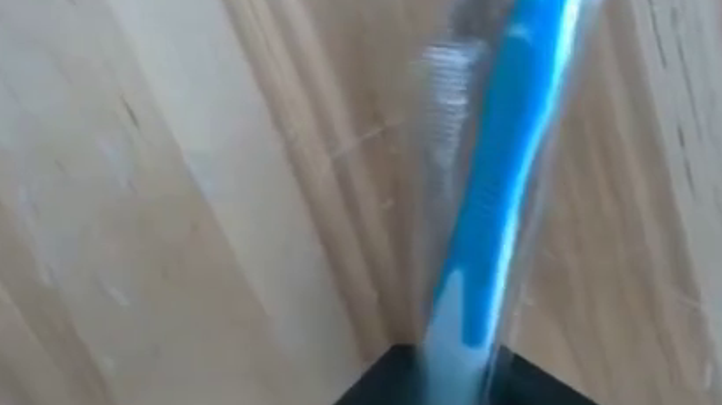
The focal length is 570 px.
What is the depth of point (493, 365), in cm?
9.6
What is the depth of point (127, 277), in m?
0.097
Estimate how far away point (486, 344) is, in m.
0.092
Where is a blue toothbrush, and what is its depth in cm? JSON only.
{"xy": [537, 43], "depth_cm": 7.9}
